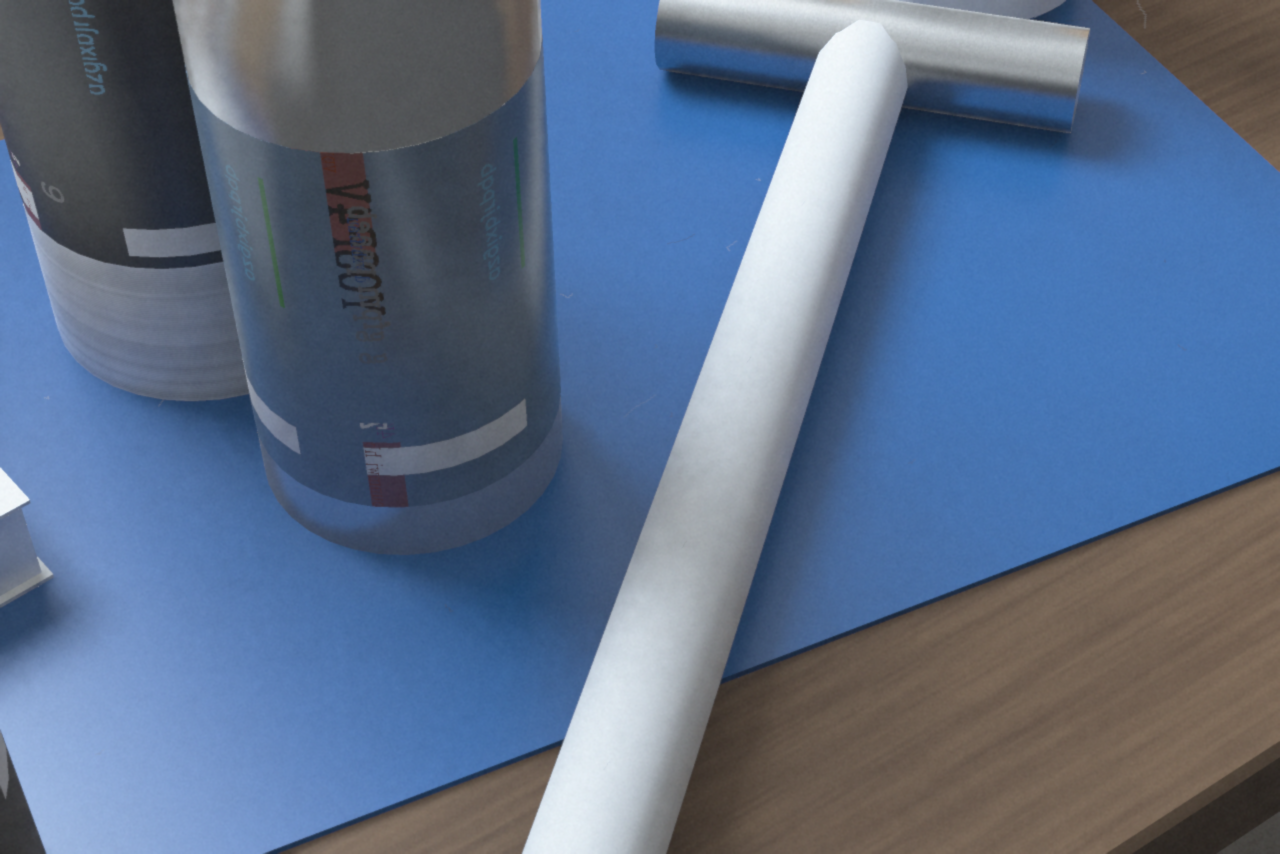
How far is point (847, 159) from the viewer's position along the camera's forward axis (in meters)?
0.508

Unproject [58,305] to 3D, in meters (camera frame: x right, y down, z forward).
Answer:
(-0.133, -0.028, 0.487)

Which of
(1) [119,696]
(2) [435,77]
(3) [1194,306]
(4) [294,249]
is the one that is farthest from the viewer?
(3) [1194,306]

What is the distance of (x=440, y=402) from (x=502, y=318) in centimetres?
2.1

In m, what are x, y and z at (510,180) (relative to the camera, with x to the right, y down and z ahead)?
(-0.024, -0.046, 0.399)

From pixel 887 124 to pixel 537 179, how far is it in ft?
0.477

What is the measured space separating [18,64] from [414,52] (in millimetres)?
108

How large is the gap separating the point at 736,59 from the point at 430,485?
17.3 cm

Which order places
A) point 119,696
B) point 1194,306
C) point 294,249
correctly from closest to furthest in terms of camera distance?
point 294,249 < point 119,696 < point 1194,306

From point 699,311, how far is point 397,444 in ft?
0.343

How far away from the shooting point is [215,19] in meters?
0.369

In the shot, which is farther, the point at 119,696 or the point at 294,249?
the point at 119,696

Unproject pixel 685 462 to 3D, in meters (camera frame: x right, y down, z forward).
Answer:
(0.009, 0.007, 0.439)

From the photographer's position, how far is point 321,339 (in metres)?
0.411

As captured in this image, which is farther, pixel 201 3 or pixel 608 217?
pixel 608 217

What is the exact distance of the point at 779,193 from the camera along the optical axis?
1.643ft

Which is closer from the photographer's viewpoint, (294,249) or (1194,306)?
(294,249)

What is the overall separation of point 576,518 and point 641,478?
0.018 m

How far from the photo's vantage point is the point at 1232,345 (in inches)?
19.54

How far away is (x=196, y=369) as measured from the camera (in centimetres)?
48.0

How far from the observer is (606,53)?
581 mm

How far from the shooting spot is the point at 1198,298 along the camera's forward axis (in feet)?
1.667

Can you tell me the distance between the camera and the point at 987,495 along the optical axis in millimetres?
464
